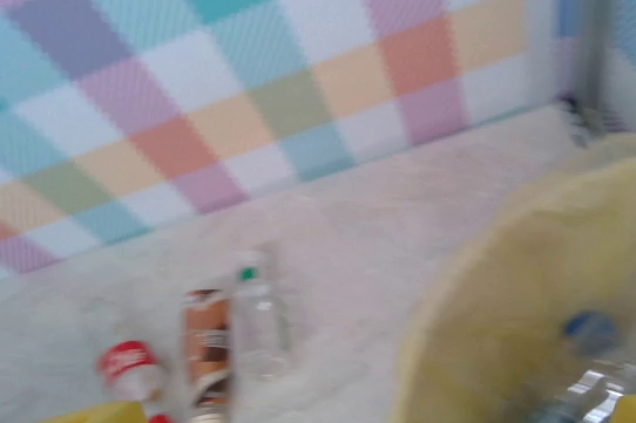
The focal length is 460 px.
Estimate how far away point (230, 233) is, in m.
0.68
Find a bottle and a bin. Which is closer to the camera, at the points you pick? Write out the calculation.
Bottle: at (262, 343), depth ≈ 53.4 cm
Bin: at (559, 247), depth ≈ 22.5 cm
Depths: 22.5 < 53.4
Answer: bin
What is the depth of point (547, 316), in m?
0.27
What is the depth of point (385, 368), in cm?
49.8
